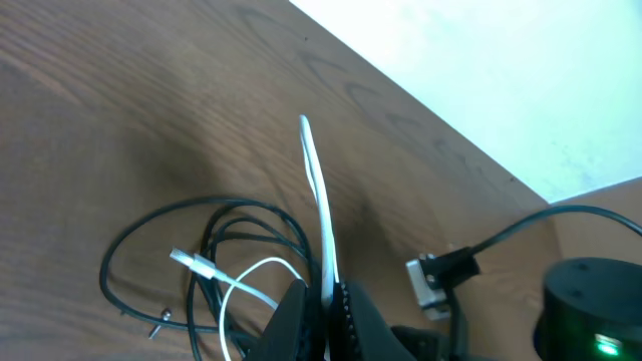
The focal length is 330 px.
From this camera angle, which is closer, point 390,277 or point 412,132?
point 390,277

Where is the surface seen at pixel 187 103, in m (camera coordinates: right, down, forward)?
(-0.150, -0.085, 0.357)

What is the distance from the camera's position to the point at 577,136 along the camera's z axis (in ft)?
2.422

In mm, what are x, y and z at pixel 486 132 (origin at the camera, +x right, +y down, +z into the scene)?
(379, -113, 757)

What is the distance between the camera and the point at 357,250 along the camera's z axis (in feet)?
1.426

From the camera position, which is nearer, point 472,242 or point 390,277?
point 390,277

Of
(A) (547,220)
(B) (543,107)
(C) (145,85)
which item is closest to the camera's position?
(C) (145,85)

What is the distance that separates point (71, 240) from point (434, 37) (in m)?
0.587

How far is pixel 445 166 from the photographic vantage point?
66.5cm

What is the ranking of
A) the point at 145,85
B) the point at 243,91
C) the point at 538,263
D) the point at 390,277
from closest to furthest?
the point at 145,85, the point at 243,91, the point at 390,277, the point at 538,263

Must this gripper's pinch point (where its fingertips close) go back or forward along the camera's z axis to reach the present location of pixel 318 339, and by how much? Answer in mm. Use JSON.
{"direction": "back", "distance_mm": 19}

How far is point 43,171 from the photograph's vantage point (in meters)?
0.258

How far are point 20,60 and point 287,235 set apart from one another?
29.1cm

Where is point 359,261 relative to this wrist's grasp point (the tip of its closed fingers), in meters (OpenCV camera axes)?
(0.049, 0.072, 0.335)

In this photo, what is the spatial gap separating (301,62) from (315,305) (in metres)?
0.474

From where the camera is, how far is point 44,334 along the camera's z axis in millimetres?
226

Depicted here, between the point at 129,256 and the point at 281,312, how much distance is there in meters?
0.258

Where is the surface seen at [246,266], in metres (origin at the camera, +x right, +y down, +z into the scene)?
(-0.079, 0.087, 0.333)

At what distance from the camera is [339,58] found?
0.568 metres

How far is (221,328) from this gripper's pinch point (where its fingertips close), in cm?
23.6

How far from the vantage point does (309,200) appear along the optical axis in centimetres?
41.6

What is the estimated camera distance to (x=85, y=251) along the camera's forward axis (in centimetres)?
25.7

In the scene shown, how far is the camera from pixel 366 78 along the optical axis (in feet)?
1.971

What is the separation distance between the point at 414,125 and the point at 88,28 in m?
0.529

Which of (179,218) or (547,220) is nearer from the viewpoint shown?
(179,218)

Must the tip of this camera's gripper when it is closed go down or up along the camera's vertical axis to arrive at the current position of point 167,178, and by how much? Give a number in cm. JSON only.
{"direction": "up", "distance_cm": 3.6}

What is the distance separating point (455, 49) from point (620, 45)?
270mm
